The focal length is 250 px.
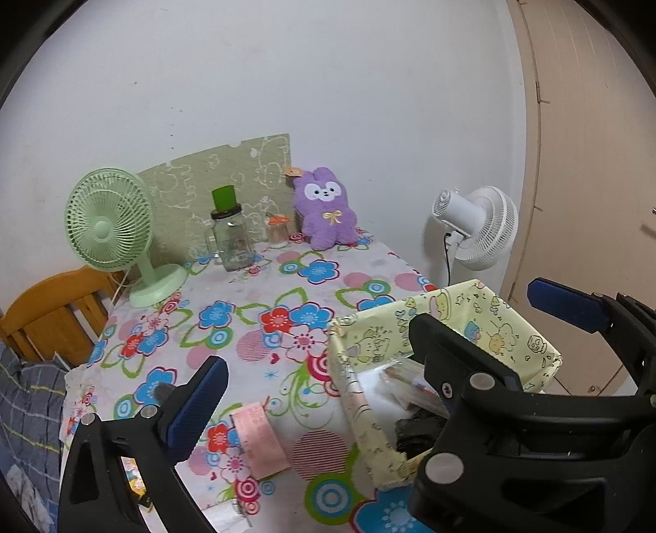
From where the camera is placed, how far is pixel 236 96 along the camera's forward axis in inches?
18.00

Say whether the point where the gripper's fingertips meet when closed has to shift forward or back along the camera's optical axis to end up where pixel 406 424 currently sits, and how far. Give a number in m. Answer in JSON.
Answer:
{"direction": "forward", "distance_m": 0.062}

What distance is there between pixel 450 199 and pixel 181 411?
29.33 inches

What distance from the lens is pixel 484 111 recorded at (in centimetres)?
66.3

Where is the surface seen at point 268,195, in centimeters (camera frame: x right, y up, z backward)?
(-16.5, 24.3, -62.7)

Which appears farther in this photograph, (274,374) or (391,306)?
(274,374)

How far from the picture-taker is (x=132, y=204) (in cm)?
33.3

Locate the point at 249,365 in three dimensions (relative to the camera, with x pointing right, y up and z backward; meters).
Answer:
(-0.111, -0.107, -0.323)

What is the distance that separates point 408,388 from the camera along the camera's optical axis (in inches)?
8.67

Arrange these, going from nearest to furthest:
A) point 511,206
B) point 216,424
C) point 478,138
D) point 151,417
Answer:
point 151,417, point 216,424, point 511,206, point 478,138

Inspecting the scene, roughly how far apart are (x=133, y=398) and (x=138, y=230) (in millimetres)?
299

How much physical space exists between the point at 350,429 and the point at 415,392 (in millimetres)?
83

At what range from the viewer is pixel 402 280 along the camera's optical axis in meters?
0.462

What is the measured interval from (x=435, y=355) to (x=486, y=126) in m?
1.066

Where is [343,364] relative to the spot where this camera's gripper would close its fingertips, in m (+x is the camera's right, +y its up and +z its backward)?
(0.010, -0.027, -0.064)

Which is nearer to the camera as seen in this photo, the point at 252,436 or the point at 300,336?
the point at 252,436

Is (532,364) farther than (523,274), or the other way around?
(523,274)

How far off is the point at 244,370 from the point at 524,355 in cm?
34.3

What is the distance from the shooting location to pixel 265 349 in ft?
1.133

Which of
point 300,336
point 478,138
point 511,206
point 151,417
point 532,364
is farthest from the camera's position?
point 478,138

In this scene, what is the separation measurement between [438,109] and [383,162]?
0.299 meters

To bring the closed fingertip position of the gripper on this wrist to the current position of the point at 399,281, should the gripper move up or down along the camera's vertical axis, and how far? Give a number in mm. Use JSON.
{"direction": "up", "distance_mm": 44}

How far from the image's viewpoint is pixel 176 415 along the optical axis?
67 mm

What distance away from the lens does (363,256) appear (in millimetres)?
550

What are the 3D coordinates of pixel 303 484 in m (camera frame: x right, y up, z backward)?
(-0.026, -0.191, -0.188)

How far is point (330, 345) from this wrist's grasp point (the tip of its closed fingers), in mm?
103

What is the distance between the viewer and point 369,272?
493 mm
